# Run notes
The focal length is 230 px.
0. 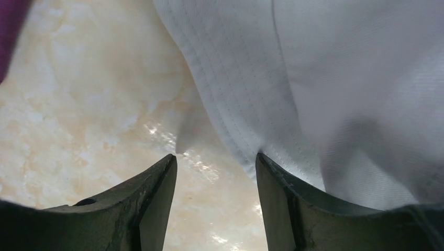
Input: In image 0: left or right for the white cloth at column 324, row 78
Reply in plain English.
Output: For the white cloth at column 324, row 78, it's right.
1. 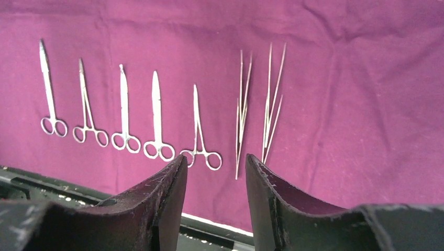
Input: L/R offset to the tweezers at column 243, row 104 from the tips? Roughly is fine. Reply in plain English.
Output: Estimate: 32 mm to the right.
